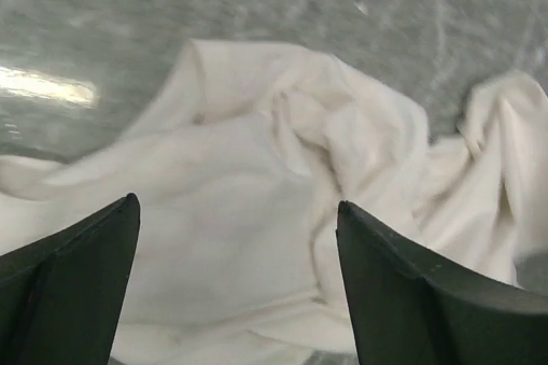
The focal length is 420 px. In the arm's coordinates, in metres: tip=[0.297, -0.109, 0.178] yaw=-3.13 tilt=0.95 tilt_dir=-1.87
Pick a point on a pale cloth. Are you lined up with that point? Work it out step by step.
Pale cloth: pixel (261, 134)
Going straight down, the gripper lands at: (163, 186)
Gap right in the image ≈ 0.069 m
Gap up in the image ≈ 0.036 m
Image right, in the arm's axes = (cos(yaw), sin(yaw)) = (cos(-3.13), sin(-3.13)) = (-1.000, -0.012)
Image up, in the arm's axes = (-sin(yaw), cos(yaw)) = (0.012, -1.000)
Move = gap right · image right + gap up · image up = 0.069 · (-1.000, -0.012) + 0.036 · (0.012, -1.000) = (-0.069, -0.037) m
New position = tip + move = (0.297, -0.109) + (-0.069, -0.037) = (0.228, -0.146) m
Length of the move = √((-0.069)² + (-0.037)²) = 0.078 m
Lined up (within 0.02 m)? 0.078 ≥ 0.02, so no
